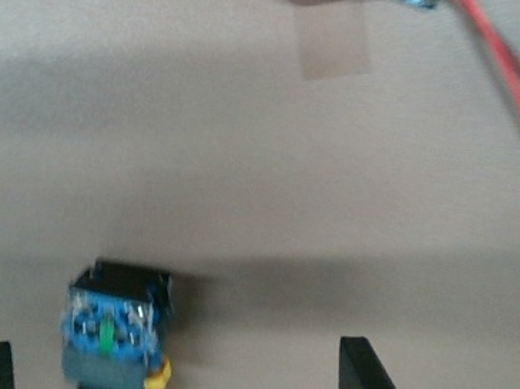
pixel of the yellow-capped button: (x=110, y=365)
